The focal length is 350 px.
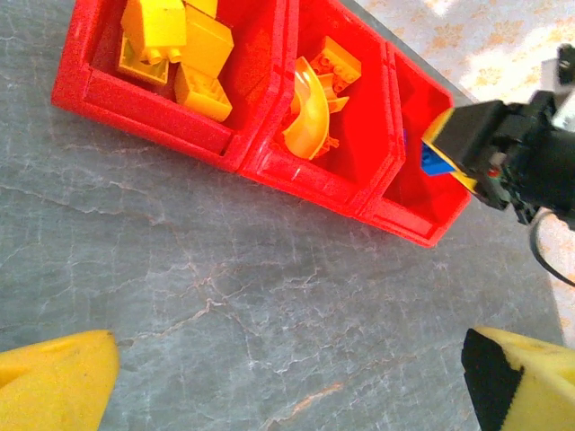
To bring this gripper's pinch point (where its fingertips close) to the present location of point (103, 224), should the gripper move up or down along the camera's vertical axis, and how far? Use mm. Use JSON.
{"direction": "up", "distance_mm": 29}

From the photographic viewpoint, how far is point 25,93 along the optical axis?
21.4cm

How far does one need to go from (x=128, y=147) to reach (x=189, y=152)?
0.044m

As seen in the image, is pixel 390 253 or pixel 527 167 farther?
pixel 390 253

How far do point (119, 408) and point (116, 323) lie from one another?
46 millimetres

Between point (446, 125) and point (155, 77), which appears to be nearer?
point (155, 77)

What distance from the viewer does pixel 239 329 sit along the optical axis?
25.3 centimetres

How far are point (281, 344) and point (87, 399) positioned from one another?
7.88 inches

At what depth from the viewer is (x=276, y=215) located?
0.999 ft

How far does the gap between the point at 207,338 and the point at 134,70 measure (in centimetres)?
18.6

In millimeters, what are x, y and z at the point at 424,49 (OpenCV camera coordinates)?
(249, -294, 618)

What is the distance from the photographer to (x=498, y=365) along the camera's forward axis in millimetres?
78

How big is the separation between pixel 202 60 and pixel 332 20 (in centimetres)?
13.2

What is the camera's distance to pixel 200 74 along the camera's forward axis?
0.914 ft

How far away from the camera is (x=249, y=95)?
0.829 ft

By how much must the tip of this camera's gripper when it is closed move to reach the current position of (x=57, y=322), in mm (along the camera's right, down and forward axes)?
(-124, 23, 97)

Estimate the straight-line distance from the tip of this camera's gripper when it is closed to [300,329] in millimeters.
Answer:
199

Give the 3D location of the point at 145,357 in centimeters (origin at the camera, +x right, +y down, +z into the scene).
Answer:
(-8.3, 8.5, 21.1)

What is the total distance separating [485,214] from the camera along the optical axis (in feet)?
1.844

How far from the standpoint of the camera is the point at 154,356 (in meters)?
0.214

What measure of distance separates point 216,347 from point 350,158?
20.0 centimetres

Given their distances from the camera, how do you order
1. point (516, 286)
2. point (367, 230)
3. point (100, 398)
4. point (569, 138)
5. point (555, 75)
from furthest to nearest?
point (516, 286) > point (367, 230) > point (555, 75) > point (569, 138) > point (100, 398)

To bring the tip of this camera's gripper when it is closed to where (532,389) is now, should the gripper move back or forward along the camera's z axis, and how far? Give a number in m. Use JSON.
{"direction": "back", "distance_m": 0.026}

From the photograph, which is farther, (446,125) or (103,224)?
(446,125)

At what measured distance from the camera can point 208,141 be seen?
9.41 inches

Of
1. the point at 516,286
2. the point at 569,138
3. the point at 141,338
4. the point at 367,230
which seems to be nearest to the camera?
the point at 141,338

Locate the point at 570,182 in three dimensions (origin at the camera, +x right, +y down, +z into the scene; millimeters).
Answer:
(190, -22, 231)
